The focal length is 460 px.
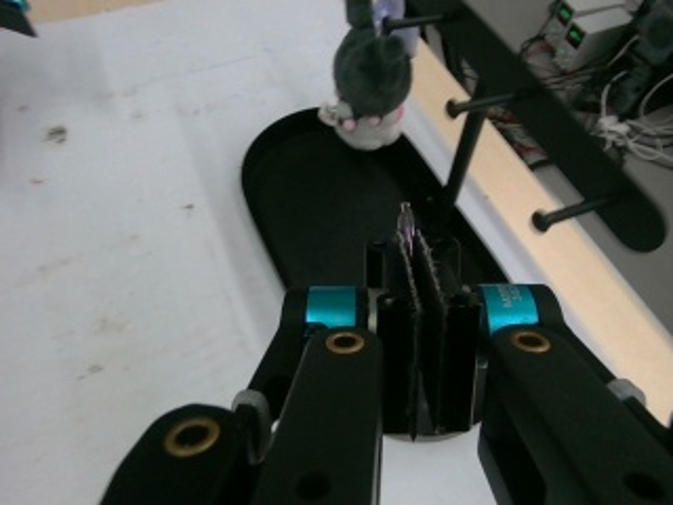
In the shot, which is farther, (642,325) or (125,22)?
(125,22)

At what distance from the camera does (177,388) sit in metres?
0.321

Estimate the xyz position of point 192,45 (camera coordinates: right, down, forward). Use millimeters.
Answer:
(-157, -226, 506)

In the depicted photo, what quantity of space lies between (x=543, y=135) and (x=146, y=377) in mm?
292

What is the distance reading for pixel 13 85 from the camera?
1.533 ft

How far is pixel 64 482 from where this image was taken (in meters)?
0.291

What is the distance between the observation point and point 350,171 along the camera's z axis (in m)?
0.418

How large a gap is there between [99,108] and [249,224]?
205 mm

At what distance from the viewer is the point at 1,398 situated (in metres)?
0.316

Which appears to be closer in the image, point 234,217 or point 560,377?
point 560,377

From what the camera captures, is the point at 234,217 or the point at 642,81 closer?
the point at 234,217

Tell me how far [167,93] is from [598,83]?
1411 mm

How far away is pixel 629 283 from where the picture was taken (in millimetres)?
1115

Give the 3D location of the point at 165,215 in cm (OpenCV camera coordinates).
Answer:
(-14.4, -3.1, 39.2)

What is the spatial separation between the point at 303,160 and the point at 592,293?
277mm

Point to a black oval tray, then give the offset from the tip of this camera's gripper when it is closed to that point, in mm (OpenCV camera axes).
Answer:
[263,179], offset (-79, -71, 300)

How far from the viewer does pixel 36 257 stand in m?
0.371

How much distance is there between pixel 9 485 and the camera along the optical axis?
0.291 meters

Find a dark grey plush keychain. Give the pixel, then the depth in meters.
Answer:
(369,72), 0.307 meters
